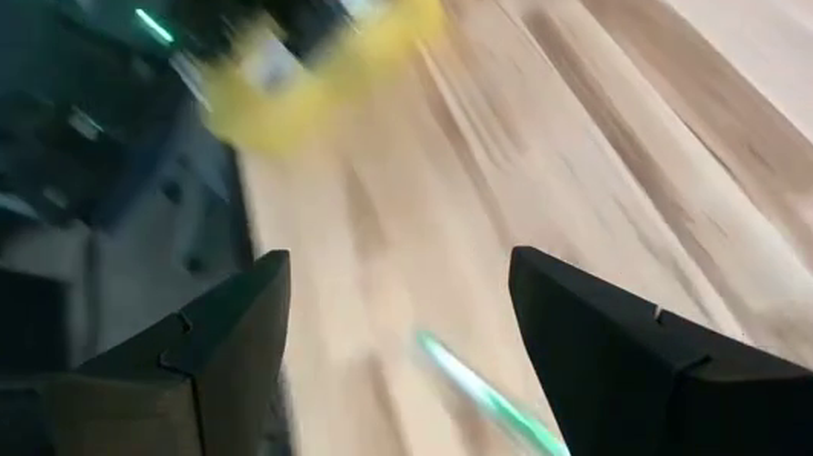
Q: tool tip to the yellow tray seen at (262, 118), distance please
A: 0.40 meters
